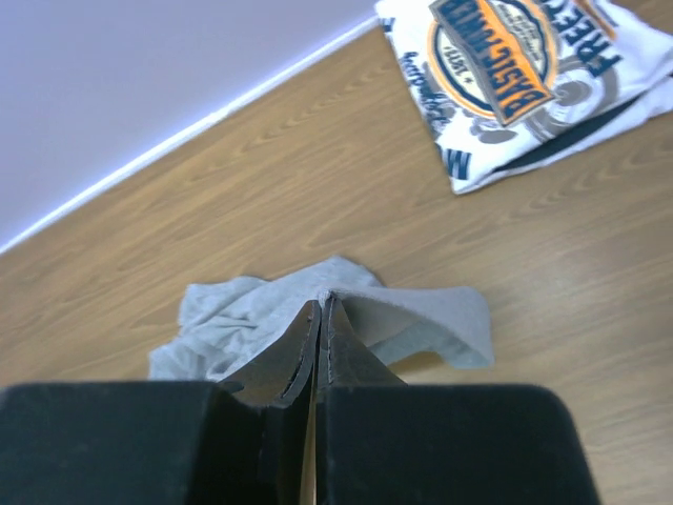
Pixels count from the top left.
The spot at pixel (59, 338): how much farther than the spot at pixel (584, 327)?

approximately 0.261 m

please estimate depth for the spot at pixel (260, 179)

approximately 0.546 m

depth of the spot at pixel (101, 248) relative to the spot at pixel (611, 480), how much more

approximately 0.292 m

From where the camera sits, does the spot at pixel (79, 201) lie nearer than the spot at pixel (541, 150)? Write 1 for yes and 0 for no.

0

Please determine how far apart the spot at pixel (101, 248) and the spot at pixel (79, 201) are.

approximately 0.105 m

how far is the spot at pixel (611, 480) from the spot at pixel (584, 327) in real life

approximately 0.127 m

